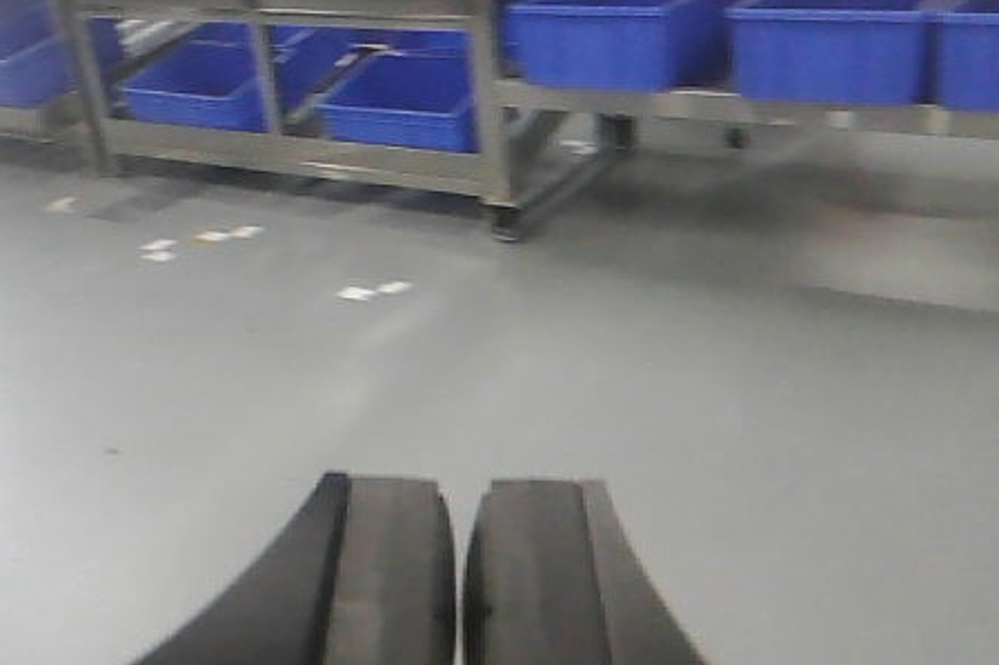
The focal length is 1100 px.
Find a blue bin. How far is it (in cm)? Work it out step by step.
Location: (828, 43)
Edge pixels: (735, 42), (928, 42)
Span in the image = 928 - 735 = 193 px
Real span ≈ 34.3 cm
Depth = focal length × real span / span in the image = 1100 × 34.3 / 193 = 195.5 cm
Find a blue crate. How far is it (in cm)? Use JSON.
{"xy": [363, 110], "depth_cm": 273.4}
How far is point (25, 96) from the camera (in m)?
3.293
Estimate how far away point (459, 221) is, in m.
2.738
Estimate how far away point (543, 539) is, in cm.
10.7
